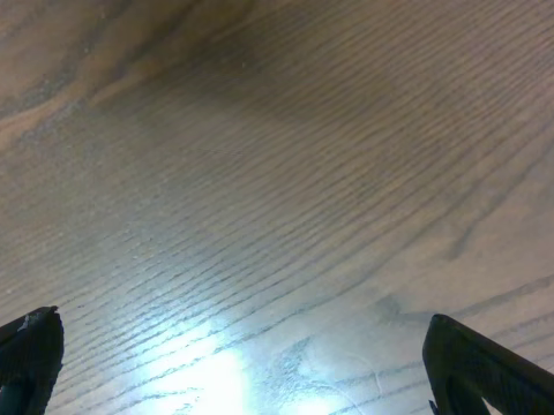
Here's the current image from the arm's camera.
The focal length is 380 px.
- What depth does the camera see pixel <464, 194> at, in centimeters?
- Somewhere near 23.9cm.
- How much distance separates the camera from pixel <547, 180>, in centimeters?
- I'd estimate 24.7cm.
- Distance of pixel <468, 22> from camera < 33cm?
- yes
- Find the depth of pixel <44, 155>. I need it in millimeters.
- I'd say 196mm.
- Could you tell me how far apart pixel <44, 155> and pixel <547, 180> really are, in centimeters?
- Roughly 30.0cm.
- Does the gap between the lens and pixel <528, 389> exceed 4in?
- no
